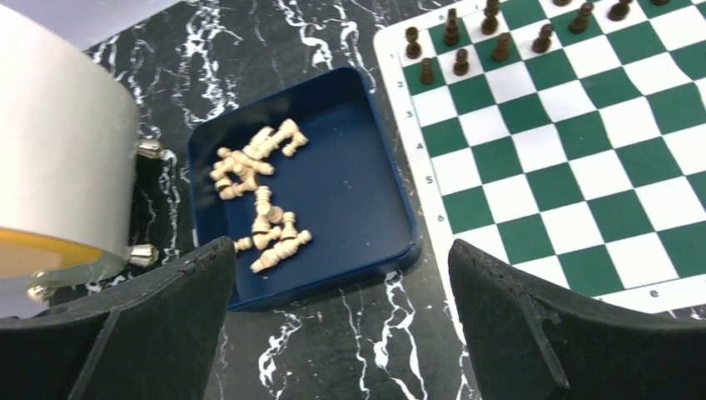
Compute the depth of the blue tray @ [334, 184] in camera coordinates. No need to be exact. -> Roughly 36 centimeters.
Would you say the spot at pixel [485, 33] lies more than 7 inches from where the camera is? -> Yes.
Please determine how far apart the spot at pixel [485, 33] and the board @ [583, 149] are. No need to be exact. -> It's about 15 centimeters.
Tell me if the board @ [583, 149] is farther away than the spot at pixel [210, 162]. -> No.
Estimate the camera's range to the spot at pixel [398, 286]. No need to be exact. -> Somewhere near 32 centimeters.
